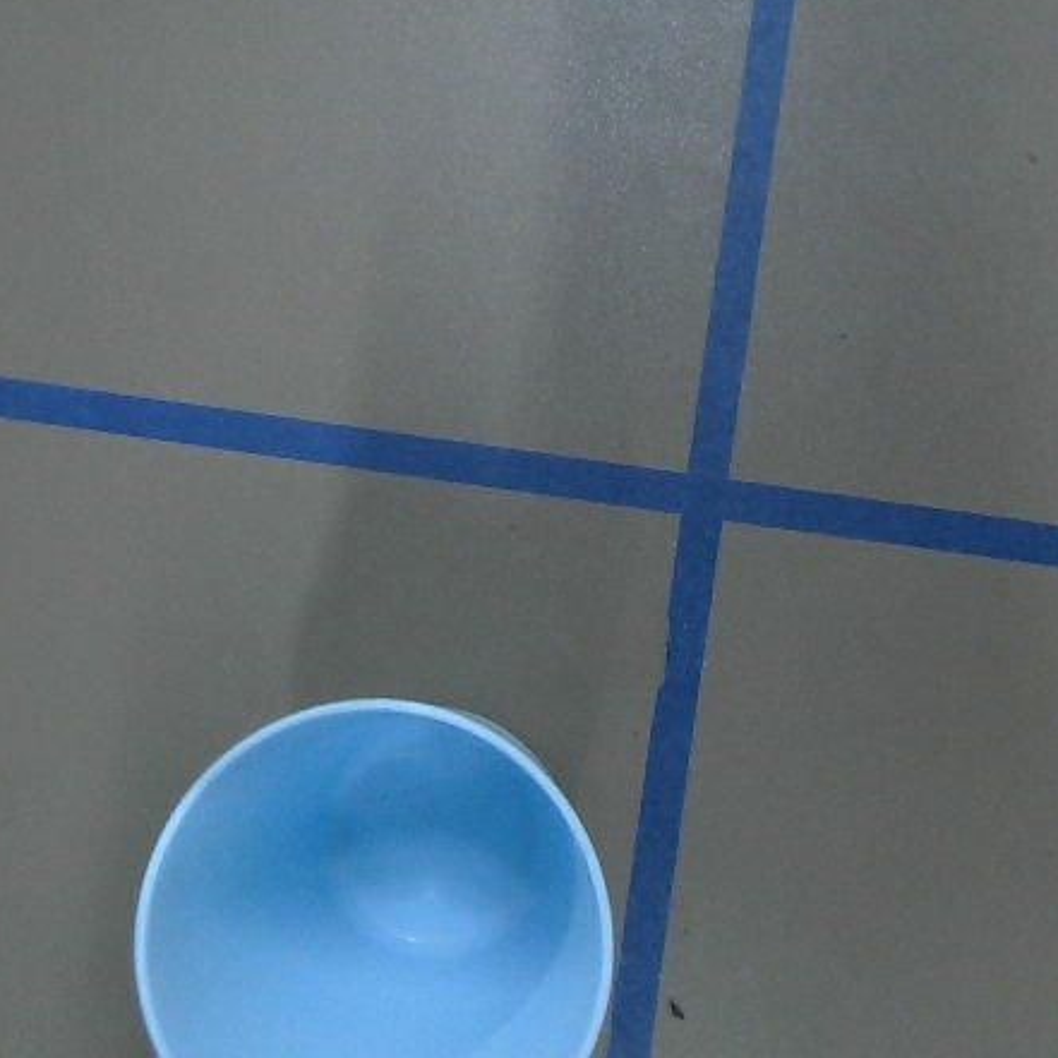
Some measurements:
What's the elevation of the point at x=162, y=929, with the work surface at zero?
It's 79 millimetres up.

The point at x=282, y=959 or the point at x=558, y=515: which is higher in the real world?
The point at x=282, y=959 is higher.

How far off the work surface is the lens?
The camera is at 265 millimetres.

